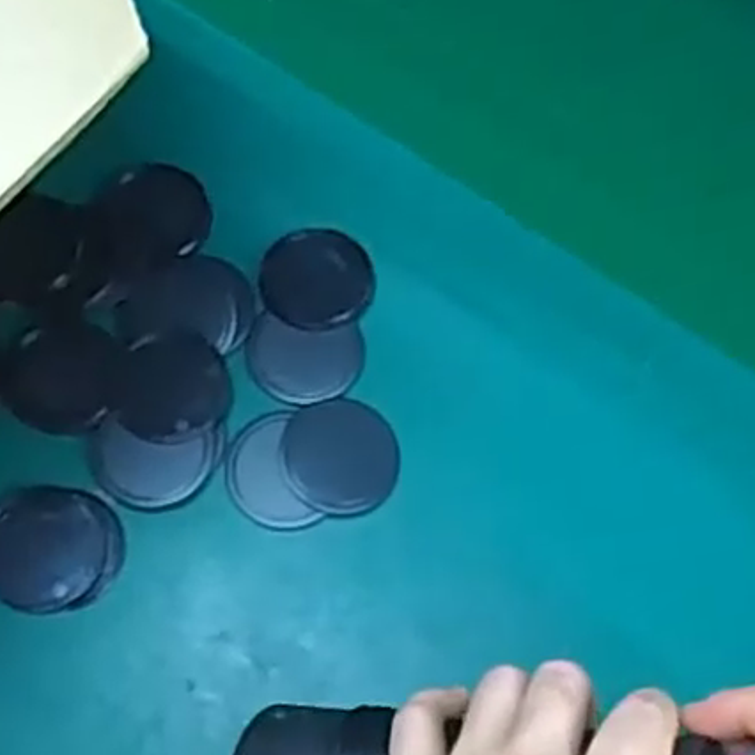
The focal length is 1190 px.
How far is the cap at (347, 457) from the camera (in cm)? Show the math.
Opposite edges: (281, 454), (400, 454)
Real size: about 5.2 cm
Size in the image = 400 - 281 = 119 px
Depth = focal length * real size / size in the image = 1190 * 5.2 / 119 = 52.0 cm
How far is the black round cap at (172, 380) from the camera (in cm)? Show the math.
Opposite edges: (115, 390), (233, 390)
Real size: about 5.1 cm
Size in the image = 233 - 115 = 118 px
Depth = focal length * real size / size in the image = 1190 * 5.1 / 118 = 51.4 cm
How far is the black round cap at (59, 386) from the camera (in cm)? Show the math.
Opposite edges: (2, 381), (115, 380)
Real size: about 4.9 cm
Size in the image = sqrt((115 - 2)^2 + (381 - 380)^2) = 113 px
Depth = focal length * real size / size in the image = 1190 * 4.9 / 113 = 51.6 cm
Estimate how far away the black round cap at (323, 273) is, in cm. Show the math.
Opposite edges: (257, 279), (376, 279)
Real size: about 5.4 cm
Size in the image = 376 - 257 = 119 px
Depth = focal length * real size / size in the image = 1190 * 5.4 / 119 = 54.0 cm
